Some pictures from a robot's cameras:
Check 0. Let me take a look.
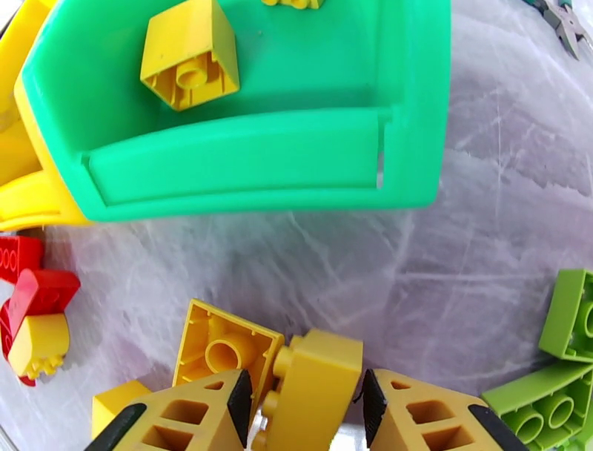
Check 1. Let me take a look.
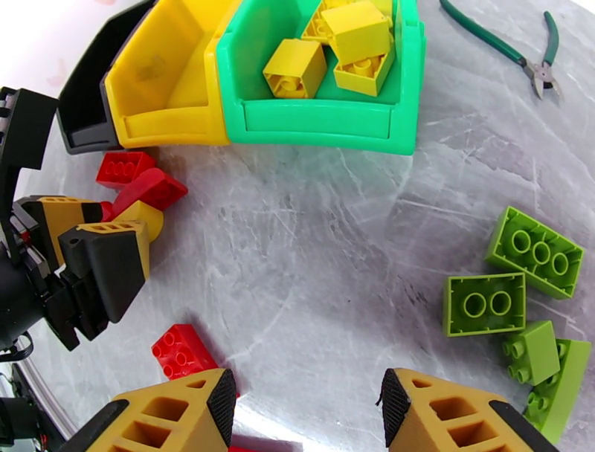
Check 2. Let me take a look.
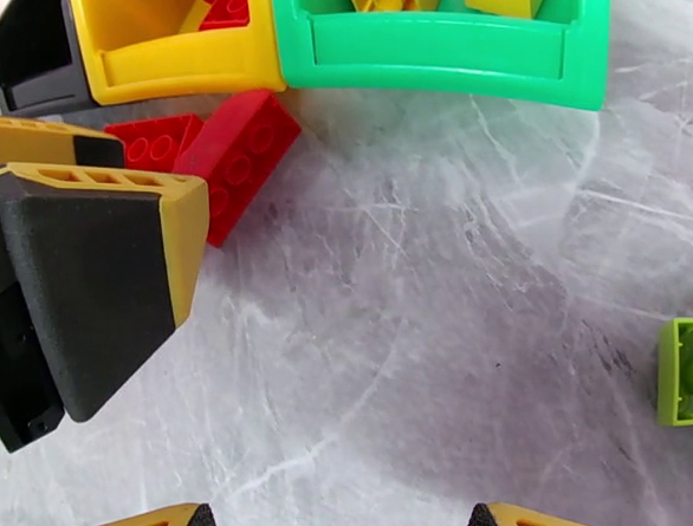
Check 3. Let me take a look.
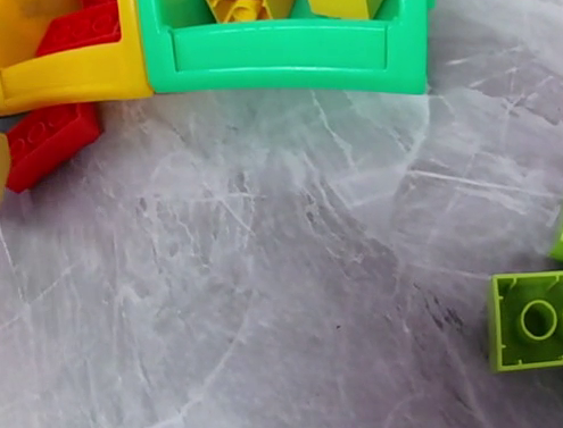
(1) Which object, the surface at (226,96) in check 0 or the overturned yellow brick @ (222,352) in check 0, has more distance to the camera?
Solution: The surface at (226,96) in check 0.
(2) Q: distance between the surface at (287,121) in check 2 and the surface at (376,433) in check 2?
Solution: About 0.125 metres.
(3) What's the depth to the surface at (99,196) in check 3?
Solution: About 0.233 metres.
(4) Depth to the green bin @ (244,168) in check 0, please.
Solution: About 0.081 metres.
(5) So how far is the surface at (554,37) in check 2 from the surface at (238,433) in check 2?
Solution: About 0.184 metres.
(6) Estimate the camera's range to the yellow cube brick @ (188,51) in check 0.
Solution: About 0.093 metres.
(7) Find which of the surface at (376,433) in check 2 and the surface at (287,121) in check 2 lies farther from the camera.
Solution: The surface at (287,121) in check 2.
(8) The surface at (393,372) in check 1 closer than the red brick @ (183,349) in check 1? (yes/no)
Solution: Yes.
